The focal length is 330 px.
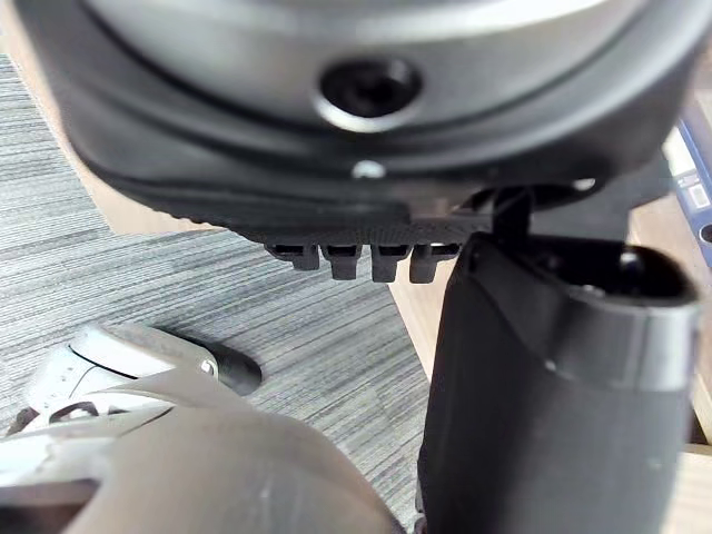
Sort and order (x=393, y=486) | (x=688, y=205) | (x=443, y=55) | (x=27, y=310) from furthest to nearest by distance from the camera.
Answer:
(x=393, y=486) > (x=27, y=310) > (x=688, y=205) > (x=443, y=55)

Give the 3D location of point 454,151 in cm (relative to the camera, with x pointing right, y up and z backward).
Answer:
(1.1, 1.9, -4.6)

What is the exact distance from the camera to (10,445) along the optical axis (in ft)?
0.56

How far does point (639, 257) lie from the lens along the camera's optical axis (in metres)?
0.05

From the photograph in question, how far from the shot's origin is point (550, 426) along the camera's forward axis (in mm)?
43

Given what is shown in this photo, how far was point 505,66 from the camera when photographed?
0.04 meters

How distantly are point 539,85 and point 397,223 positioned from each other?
3.6cm

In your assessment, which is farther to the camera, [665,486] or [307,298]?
[307,298]

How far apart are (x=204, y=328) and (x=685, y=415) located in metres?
0.62

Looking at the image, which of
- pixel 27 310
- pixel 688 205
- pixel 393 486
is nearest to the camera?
pixel 688 205

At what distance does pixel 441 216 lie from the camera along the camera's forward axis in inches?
2.60

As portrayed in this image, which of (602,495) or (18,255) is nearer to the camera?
(602,495)

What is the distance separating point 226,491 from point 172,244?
56.8 cm

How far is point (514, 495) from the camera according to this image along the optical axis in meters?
0.05

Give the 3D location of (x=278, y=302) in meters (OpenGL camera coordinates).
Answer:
(-0.175, -0.027, -0.628)

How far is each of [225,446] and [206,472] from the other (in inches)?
0.83

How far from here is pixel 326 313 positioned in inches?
26.14

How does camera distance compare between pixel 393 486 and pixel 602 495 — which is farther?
pixel 393 486

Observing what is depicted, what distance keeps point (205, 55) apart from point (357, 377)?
0.67 m

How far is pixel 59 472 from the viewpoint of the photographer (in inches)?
5.58

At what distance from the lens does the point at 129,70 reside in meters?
0.04

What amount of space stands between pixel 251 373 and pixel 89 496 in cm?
45.8

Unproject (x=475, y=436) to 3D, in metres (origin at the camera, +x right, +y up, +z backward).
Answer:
(0.017, -0.025, -0.056)
